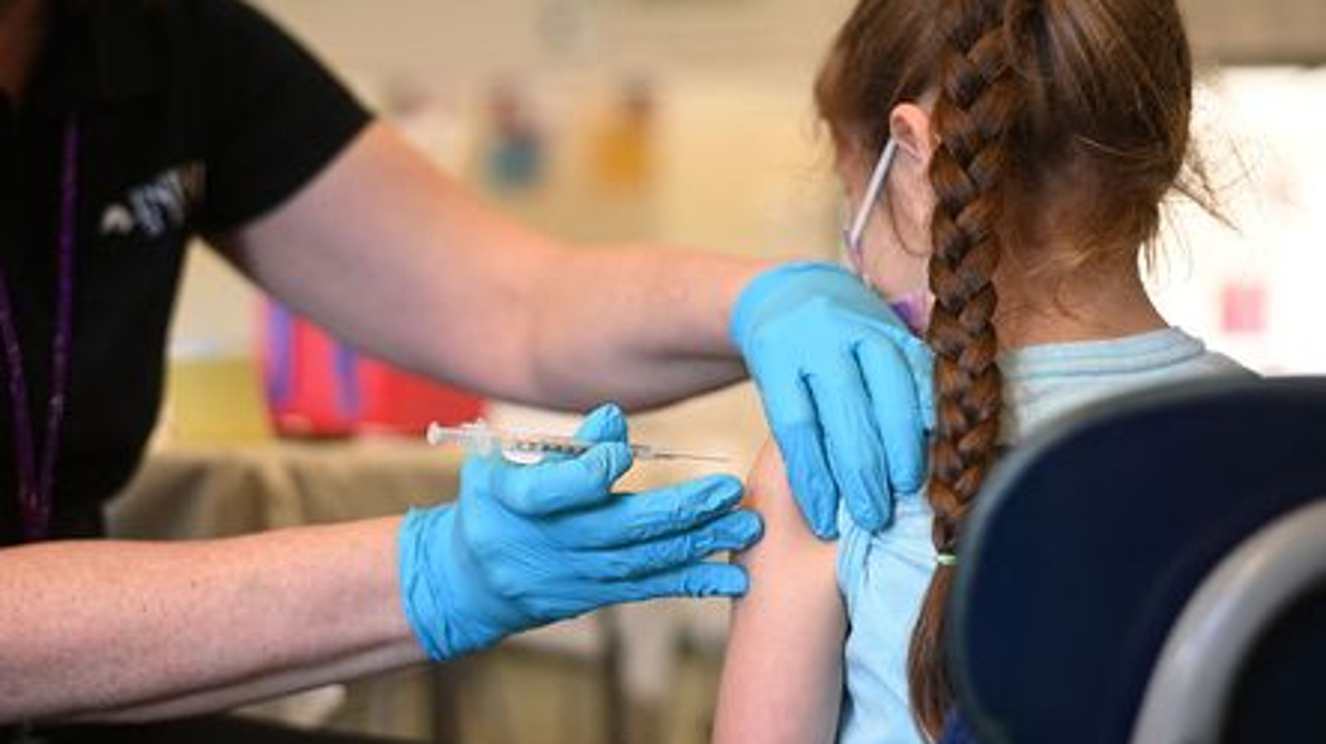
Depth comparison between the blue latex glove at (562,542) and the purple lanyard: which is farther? the purple lanyard
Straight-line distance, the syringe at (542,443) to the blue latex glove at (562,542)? 2.4 inches
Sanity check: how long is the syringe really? 5.6 inches
